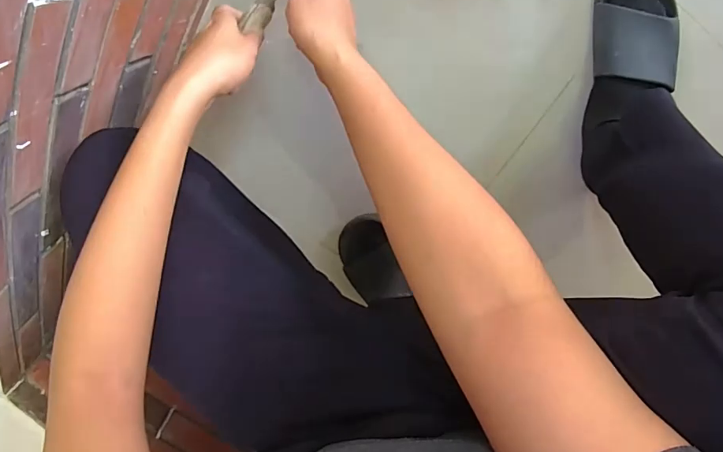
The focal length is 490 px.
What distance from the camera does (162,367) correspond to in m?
0.43

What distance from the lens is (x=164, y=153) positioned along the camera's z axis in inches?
14.28

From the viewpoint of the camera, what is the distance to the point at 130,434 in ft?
0.98

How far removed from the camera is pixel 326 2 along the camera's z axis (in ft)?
1.43

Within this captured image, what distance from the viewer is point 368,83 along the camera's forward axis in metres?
0.39

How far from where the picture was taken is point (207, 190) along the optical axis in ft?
1.50

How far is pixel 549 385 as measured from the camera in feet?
0.74

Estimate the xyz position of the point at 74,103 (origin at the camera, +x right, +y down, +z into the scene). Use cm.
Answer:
(-33.0, -13.7, 47.3)

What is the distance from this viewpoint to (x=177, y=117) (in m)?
0.37

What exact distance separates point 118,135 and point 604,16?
1.861 ft

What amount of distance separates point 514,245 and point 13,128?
18.40 inches

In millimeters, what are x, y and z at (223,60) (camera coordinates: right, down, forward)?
(-120, -141, 389)

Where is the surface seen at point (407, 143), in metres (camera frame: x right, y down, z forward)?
(0.033, -0.061, 0.355)

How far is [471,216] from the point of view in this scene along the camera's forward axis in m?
0.32
